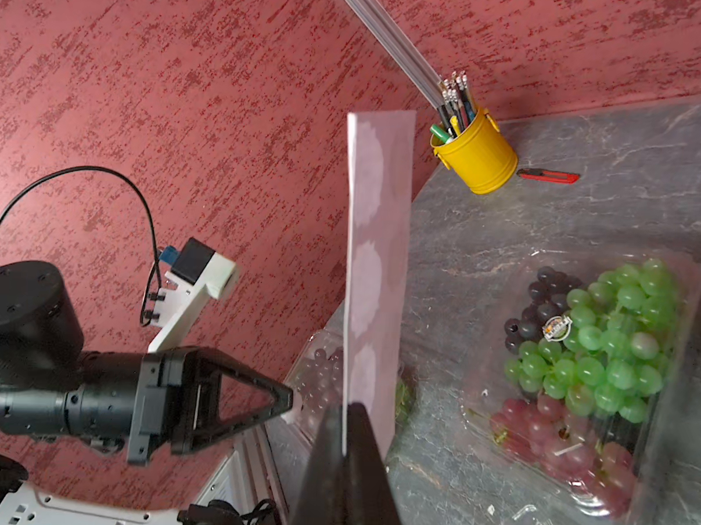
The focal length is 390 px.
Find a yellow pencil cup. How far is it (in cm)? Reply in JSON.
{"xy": [477, 154], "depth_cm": 62.7}
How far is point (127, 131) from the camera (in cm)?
66.8
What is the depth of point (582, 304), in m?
0.34
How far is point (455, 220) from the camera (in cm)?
69.0
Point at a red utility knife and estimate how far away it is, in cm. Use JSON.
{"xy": [531, 173], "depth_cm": 60.6}
